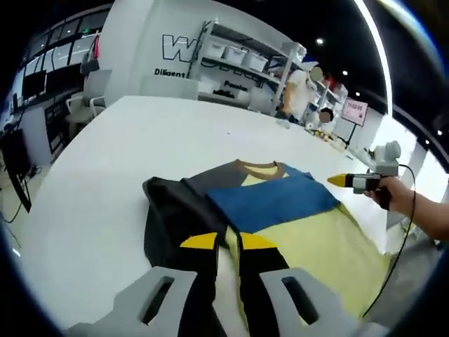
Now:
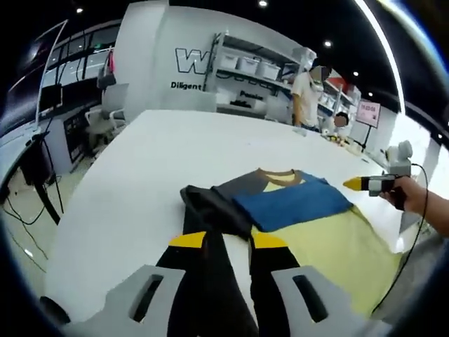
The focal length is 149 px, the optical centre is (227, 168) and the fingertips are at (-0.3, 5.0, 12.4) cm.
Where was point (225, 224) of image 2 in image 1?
[194, 223]
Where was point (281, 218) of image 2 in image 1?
[262, 217]
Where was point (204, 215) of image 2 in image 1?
[169, 213]
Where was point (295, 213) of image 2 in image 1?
[278, 209]
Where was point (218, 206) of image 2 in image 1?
[187, 202]
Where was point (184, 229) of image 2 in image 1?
[146, 230]
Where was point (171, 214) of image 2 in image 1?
[135, 211]
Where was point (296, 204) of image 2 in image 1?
[279, 200]
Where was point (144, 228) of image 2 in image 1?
[106, 227]
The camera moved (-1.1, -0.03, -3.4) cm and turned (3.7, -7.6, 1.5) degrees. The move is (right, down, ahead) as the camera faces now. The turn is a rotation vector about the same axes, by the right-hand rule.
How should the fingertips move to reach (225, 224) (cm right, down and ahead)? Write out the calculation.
In image 1: (194, 223)
Lens distortion: small
Without the rotation = (194, 223) rotated by (-3.7, 7.6, -1.5) degrees = (215, 234)
Parallax in x = 215 - 225 = -10 px
Pixels from centre = 215 - 227 = -12 px
Depth = (focal length * move right - pixels from centre * move ahead) / parallax = (149 * (-1.1) - (-12) * (-3.4)) / (-10) = (-163.9 - 40.8) / (-10) = -204.7 / (-10) = 20.5 cm
Right of the camera ≈ -0.3 cm
Down from the camera ≈ 8.1 cm
Offset = (right, down, depth) - fingertips = (-0.3, 8.1, 20.5) - (-0.3, 5.0, 12.4) = (0.0, 3.1, 8.1) cm
Between the fingers? no
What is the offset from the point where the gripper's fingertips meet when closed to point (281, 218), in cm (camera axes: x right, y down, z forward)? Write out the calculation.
In image 1: (262, 217)
Lens distortion: too large to triangulate
Estimated depth ≈ 23.1 cm
Right of the camera ≈ 9.2 cm
Down from the camera ≈ 8.5 cm
Offset = (right, down, depth) - fingertips = (9.2, 8.5, 23.1) - (-0.3, 5.0, 12.4) = (9.5, 3.5, 10.7) cm
Between the fingers? no
